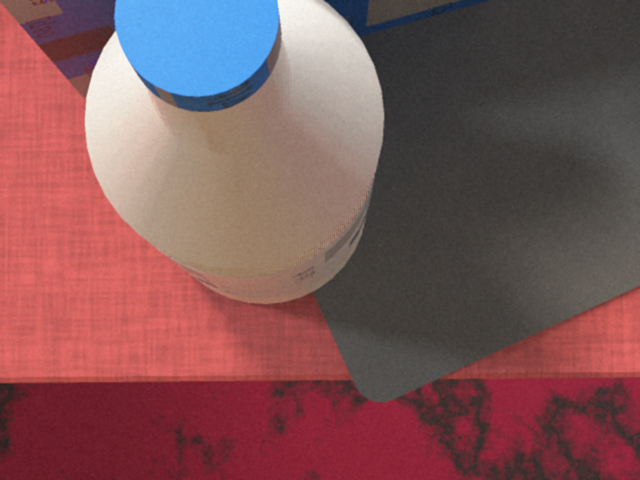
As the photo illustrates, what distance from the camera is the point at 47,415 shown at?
142.3cm

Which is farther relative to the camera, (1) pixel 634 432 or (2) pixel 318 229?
(1) pixel 634 432

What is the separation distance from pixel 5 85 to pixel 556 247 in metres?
0.214

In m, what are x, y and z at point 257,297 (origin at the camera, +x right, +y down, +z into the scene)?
(-0.021, 0.019, 0.542)

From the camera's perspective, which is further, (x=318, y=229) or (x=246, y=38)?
(x=318, y=229)

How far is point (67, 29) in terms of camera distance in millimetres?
471

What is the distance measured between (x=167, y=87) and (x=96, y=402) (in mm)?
1159

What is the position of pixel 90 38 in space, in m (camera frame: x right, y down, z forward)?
(-0.070, -0.062, 0.488)

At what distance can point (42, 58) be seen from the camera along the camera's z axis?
598 mm

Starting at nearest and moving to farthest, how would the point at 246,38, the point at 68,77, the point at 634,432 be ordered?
the point at 246,38
the point at 68,77
the point at 634,432

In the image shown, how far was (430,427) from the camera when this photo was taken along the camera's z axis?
1.420 metres

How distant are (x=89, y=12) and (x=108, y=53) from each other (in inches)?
2.50

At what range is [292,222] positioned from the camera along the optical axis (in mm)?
389

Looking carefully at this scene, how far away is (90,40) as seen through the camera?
0.491 m

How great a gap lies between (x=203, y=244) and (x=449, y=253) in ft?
0.690

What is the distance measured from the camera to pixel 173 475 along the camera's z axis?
141.7 centimetres

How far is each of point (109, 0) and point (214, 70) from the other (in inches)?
6.74

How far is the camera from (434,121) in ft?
1.946

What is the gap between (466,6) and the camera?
59.5cm

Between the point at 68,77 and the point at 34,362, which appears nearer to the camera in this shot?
the point at 68,77

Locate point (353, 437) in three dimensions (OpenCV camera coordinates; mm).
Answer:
(30, 175, 1419)

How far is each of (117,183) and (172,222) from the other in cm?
1.8

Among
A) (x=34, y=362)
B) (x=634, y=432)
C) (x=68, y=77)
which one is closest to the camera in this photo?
(x=68, y=77)
